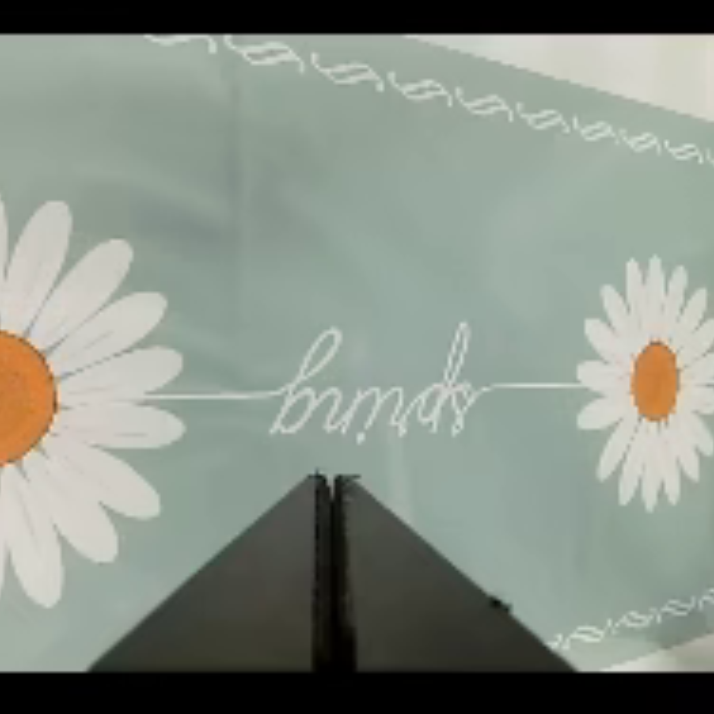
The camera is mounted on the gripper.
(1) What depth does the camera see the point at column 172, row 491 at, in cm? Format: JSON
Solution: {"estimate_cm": 28.6}
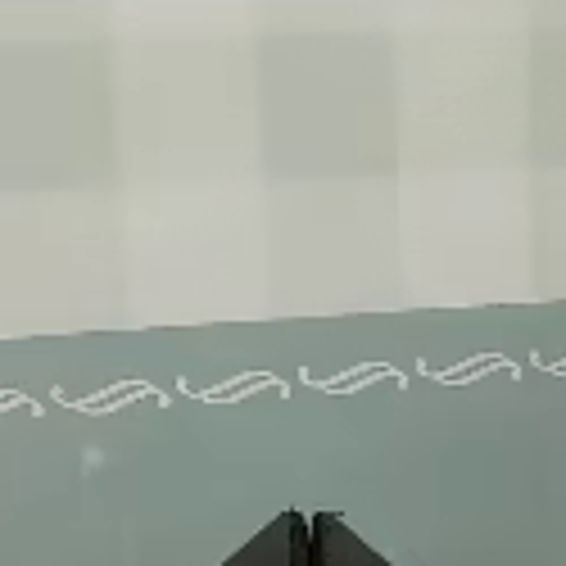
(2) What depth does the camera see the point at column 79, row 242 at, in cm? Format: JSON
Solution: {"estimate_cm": 30.0}
